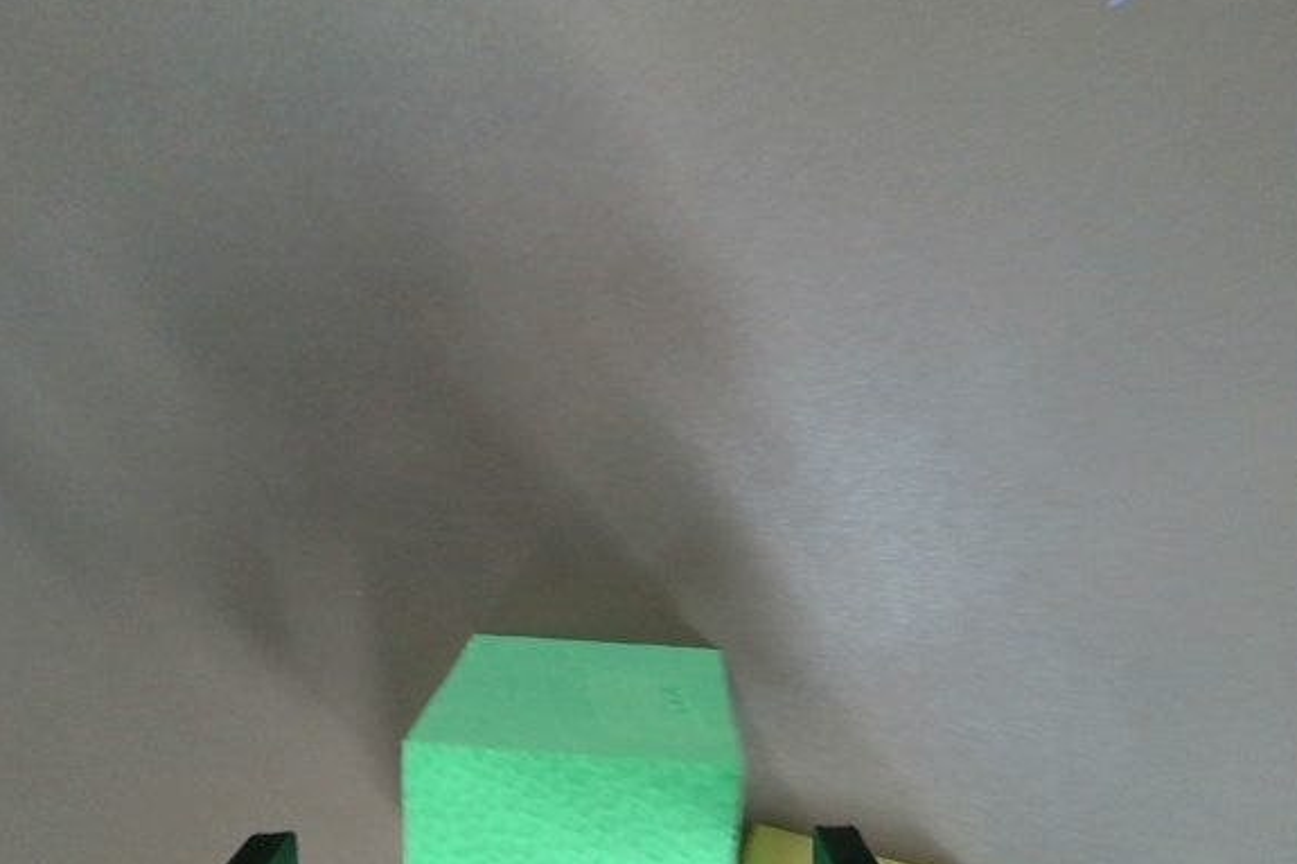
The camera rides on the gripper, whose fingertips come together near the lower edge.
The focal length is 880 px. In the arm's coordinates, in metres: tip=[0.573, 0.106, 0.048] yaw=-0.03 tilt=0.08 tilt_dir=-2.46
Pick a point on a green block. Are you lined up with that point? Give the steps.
Green block: pixel (576, 862)
Going straight down, the gripper lands at: (556, 846)
Error right in the image ≈ 0.004 m
Error up in the image ≈ 0.000 m
Image right, in the arm's axes = (cos(yaw), sin(yaw)) = (cos(-0.03), sin(-0.03)) = (1.000, -0.030)
Image up, in the arm's axes = (-sin(yaw), cos(yaw)) = (0.030, 1.000)
Move = error right × image right + error up × image up = 0.004 × (1.000, -0.030) + 0.000 × (0.030, 1.000) = (0.004, 0.000) m
Goal = tip + move = (0.573, 0.106) + (0.004, 0.000) = (0.577, 0.106) m
Length of the move = √(0.004² + 0.000²) = 0.004 m
Lined up (within 0.02 m)? 0.004 < 0.02, so yes
